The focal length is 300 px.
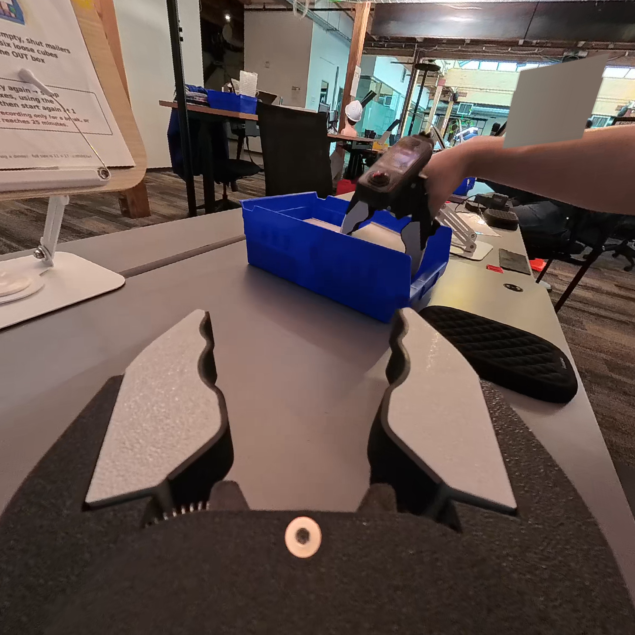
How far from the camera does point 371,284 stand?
39.5cm

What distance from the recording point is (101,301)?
0.358m

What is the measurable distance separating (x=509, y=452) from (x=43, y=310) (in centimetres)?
43.1

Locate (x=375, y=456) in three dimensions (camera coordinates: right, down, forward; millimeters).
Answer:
(15, 36, 77)

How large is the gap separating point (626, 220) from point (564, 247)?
2523mm

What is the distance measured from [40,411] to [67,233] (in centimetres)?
281.6

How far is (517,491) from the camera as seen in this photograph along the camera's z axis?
0.061 metres

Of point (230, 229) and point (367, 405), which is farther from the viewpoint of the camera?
point (230, 229)

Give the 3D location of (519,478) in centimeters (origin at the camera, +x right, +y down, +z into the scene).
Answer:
(4.2, 3.4, 6.3)

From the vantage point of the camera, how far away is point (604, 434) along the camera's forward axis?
4.272 ft

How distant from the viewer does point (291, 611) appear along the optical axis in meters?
0.040

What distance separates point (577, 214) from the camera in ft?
5.683

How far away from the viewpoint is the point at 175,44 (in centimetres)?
155.5

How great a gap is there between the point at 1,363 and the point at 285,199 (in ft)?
1.475

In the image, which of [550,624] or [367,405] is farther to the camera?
[367,405]

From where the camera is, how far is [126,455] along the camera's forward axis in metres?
0.063

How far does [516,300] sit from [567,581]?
0.602 m

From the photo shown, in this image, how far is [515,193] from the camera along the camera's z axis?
1.962 m

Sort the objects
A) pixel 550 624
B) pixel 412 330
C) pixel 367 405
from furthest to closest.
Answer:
pixel 367 405
pixel 412 330
pixel 550 624

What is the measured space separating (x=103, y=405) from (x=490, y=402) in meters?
0.102

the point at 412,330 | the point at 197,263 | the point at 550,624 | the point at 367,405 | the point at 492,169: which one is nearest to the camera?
the point at 550,624

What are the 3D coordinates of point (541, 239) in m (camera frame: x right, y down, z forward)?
(1.320, -0.455, 1.836)

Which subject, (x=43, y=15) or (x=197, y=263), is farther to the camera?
(x=197, y=263)
